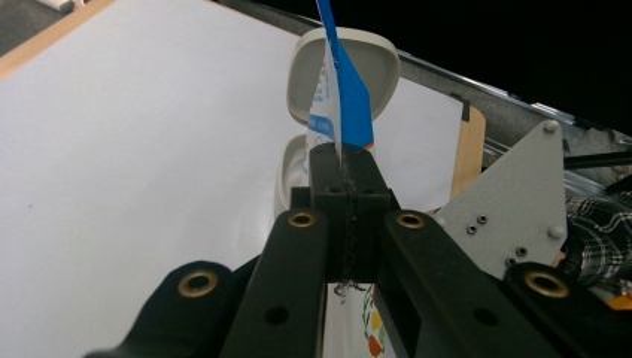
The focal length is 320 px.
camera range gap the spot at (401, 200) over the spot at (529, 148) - 21 centimetres.
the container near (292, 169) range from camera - 26 centimetres.
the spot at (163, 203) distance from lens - 31 centimetres.
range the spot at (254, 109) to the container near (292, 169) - 16 centimetres.
